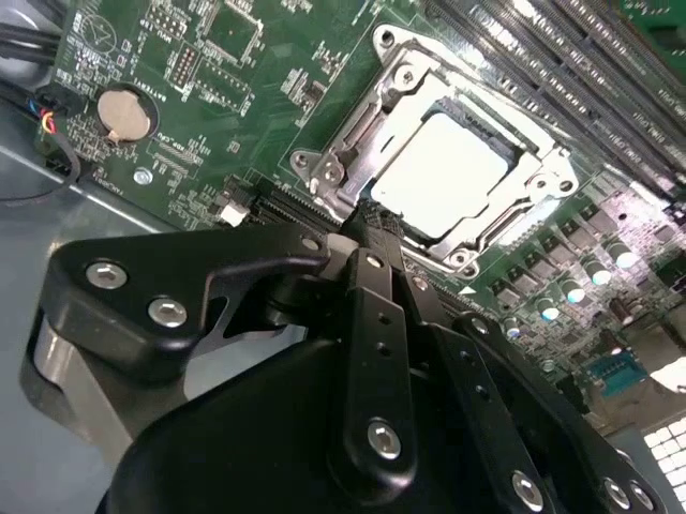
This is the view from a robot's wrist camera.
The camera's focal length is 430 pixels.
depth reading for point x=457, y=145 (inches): 6.2
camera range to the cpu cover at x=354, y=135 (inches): 6.3
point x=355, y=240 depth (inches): 5.6
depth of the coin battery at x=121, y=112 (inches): 6.3
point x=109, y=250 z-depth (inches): 3.0
